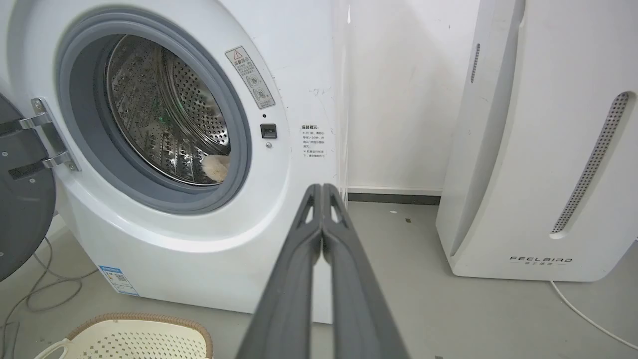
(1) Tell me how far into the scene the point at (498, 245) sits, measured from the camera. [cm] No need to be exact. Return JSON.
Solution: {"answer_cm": 58}
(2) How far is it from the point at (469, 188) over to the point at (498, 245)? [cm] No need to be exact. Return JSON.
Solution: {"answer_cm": 16}
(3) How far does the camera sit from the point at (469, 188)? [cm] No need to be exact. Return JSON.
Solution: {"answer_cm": 56}
